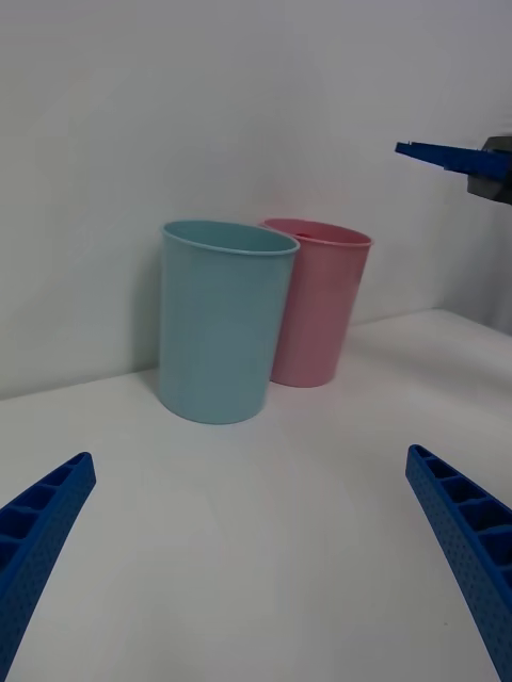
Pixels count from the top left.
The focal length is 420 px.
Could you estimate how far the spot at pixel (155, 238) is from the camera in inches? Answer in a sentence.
The depth is 21 in.
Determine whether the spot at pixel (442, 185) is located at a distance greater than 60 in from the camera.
No.
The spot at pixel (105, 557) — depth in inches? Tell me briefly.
About 13 in from the camera.
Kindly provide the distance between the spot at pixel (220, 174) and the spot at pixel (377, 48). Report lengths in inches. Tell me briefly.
Straight line: 13 in.
